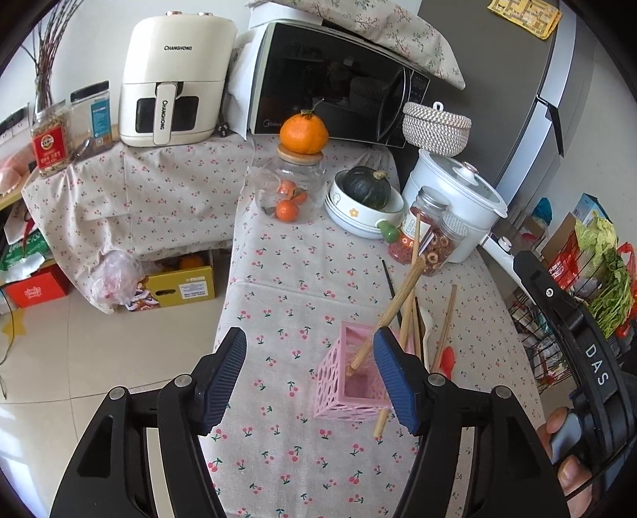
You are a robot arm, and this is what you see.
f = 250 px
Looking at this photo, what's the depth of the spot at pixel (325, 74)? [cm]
About 37.8 cm from the camera.
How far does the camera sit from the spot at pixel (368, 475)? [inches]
Its depth is about 7.7 in.
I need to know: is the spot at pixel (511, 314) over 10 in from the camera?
yes
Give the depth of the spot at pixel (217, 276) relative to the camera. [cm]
68.3 cm or so.
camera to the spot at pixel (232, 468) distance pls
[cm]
Roughly 17.5 cm.
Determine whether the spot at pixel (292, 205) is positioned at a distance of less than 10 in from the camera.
no
